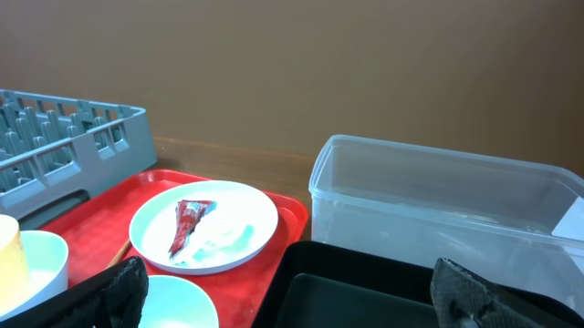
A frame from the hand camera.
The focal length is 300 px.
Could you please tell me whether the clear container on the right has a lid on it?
No, it is open.

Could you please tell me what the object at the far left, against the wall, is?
It is a grey-blue plastic dish rack with upright prongs.

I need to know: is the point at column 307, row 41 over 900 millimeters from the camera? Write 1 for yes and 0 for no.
0

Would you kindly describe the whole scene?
A grey-blue dish rack, a red tray and a clear plastic container sit in front of a plain brown wall. A white plate on the tray holds a small dark red and white item, and there are white dishes at the lower left. A black bin is in the foreground, with dark gripper fingers showing at the bottom edge.

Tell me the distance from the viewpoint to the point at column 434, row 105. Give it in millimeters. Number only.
537

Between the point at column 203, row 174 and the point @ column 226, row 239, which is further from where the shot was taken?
point at column 203, row 174

